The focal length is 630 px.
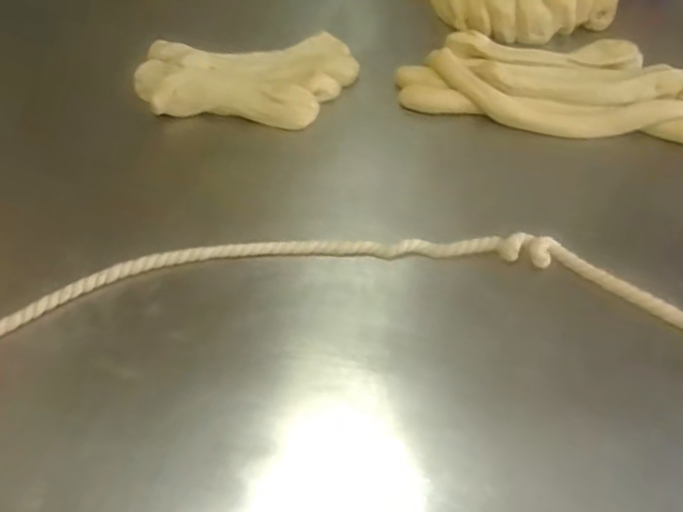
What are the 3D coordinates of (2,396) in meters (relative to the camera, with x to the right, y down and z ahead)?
(-0.225, 0.091, 0.424)

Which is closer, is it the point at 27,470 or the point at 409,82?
the point at 27,470

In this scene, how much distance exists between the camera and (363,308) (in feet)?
1.475

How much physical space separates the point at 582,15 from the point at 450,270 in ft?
1.095

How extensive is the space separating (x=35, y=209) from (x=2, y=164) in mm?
97

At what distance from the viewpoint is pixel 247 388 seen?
431mm

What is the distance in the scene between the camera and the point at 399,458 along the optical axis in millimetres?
406

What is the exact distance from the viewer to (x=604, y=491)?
0.396 meters

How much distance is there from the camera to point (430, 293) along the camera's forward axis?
1.488ft

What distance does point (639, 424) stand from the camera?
413 mm

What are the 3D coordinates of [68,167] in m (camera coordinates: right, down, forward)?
(-0.476, -0.156, 1.063)

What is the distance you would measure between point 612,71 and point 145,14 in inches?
19.76

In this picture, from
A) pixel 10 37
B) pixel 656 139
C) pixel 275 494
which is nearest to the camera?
pixel 275 494

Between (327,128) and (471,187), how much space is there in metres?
0.137

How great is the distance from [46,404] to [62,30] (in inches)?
31.21

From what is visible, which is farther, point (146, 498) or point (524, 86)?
point (524, 86)

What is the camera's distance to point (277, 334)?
44.6 centimetres

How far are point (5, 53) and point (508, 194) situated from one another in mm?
821

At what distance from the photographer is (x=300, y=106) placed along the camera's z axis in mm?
557

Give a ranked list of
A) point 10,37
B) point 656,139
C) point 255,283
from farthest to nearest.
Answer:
1. point 10,37
2. point 656,139
3. point 255,283

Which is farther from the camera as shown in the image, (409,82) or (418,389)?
(409,82)

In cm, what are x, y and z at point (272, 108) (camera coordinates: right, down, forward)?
(-6.3, -13.6, 55.4)

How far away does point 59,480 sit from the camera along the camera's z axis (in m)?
0.403
